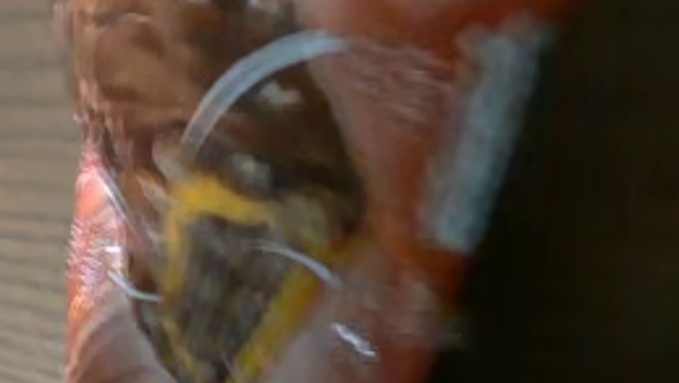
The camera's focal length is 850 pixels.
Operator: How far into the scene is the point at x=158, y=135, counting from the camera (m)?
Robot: 0.072m
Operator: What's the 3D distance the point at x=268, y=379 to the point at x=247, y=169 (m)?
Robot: 0.019m
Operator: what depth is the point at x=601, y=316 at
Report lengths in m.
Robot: 0.075m
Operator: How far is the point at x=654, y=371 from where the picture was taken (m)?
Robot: 0.074m
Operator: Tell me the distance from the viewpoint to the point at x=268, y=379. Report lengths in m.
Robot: 0.074m
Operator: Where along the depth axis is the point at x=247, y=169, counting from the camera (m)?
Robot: 0.069m
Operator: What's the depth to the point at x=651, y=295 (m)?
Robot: 0.072m
